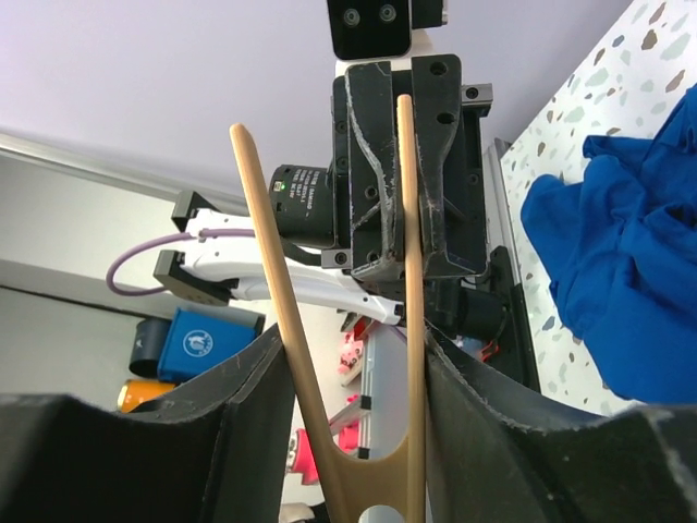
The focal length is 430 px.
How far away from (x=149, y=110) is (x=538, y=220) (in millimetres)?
593

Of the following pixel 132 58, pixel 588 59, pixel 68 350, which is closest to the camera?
pixel 588 59

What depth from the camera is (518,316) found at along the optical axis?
0.519 m

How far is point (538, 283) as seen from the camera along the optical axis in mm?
509

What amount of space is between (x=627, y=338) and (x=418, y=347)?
0.239 m

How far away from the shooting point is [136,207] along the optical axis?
9.165ft

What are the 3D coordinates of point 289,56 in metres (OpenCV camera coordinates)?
(-0.092, -0.288, 0.577)

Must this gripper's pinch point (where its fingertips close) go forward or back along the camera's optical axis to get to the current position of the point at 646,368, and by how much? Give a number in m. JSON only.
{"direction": "forward", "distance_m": 0.117}

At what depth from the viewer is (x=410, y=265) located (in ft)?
0.385

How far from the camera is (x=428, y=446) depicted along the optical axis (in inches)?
4.65

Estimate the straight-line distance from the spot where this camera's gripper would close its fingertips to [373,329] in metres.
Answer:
0.905

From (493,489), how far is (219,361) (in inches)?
99.65

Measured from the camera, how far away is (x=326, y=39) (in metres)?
0.556

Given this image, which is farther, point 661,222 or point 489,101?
point 661,222

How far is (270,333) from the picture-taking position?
121mm

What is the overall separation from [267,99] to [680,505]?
26.77 inches

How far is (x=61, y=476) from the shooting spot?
3.6 centimetres

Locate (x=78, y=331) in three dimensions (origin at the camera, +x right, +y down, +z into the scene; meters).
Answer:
(-1.720, 0.392, 2.619)

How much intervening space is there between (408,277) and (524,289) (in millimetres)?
458

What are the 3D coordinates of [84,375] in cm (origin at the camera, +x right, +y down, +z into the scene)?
(-161.2, 63.2, 250.3)

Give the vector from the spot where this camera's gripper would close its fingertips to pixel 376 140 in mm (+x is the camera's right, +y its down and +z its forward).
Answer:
(9, -68, 17)

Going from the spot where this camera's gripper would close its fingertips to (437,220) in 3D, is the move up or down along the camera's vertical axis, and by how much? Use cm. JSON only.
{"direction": "up", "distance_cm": 3.1}

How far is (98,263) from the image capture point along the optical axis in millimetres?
2508

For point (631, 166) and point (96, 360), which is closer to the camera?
point (631, 166)

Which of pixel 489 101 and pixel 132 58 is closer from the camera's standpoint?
pixel 489 101

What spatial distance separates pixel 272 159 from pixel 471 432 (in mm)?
714

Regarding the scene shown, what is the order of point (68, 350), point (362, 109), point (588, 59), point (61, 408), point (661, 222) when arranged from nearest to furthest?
point (61, 408)
point (362, 109)
point (661, 222)
point (588, 59)
point (68, 350)
